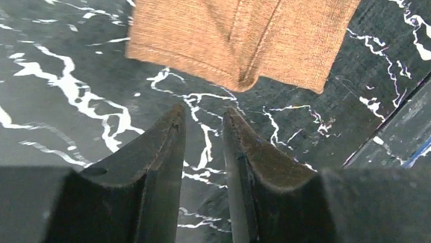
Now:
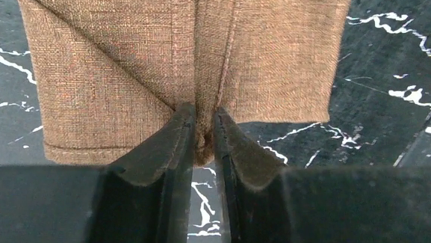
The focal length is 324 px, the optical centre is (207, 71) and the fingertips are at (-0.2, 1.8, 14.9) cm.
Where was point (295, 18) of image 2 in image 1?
[318, 8]
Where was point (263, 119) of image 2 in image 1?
[280, 76]
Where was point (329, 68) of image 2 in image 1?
[334, 50]
